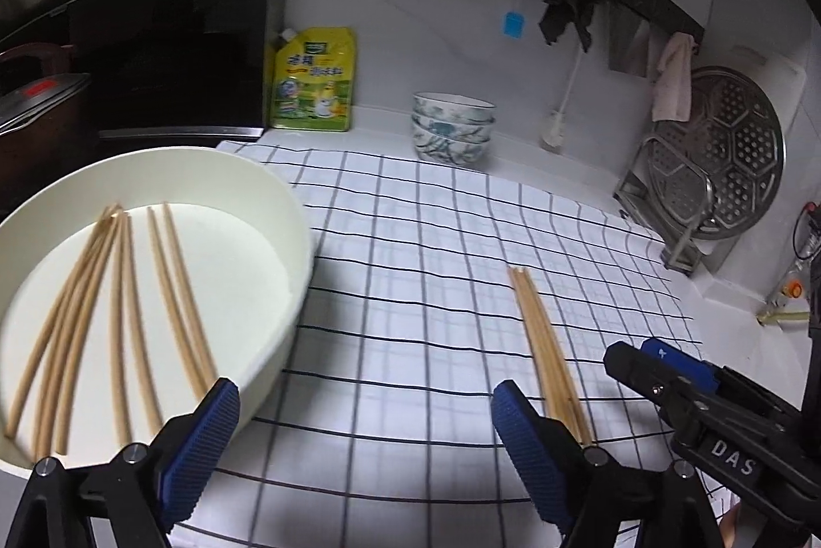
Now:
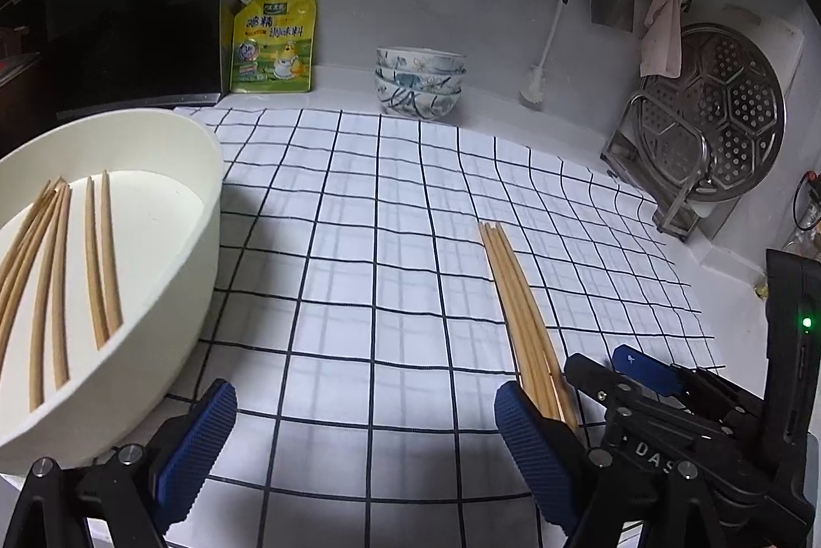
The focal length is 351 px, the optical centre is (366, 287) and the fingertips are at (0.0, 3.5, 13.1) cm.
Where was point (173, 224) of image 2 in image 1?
[245, 261]
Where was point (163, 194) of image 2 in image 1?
[228, 230]
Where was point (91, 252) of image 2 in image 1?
[164, 280]
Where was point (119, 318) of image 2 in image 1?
[206, 349]
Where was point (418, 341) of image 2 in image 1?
[463, 372]
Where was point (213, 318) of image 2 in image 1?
[289, 350]
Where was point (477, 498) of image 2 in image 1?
[513, 499]
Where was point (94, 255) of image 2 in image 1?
[168, 283]
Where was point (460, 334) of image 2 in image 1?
[496, 366]
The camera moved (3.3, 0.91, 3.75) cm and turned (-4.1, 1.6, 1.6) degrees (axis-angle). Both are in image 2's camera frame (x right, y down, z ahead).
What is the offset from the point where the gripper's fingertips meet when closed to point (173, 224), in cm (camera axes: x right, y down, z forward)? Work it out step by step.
Match in image 1: (245, 261)
Lens distortion: too large to triangulate
Depth ≈ 21.0 cm
Right of the camera ≈ -13.1 cm
Down from the camera ≈ -4.3 cm
Offset = (right, down, depth) − fingertips = (-13.1, -4.3, 21.0) − (0.0, 3.5, 13.1) = (-13.1, -7.8, 7.9) cm
If I closed now, would that point be between the fingertips? no
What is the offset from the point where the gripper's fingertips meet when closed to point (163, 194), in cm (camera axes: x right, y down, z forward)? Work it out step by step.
Match in image 1: (228, 230)
Lens distortion: too large to triangulate
Depth ≈ 23.0 cm
Right of the camera ≈ -15.6 cm
Down from the camera ≈ -7.2 cm
Offset = (right, down, depth) − fingertips = (-15.6, -7.2, 23.0) − (0.0, 3.5, 13.1) = (-15.6, -10.7, 9.9) cm
If I closed now, would that point be between the fingertips? no
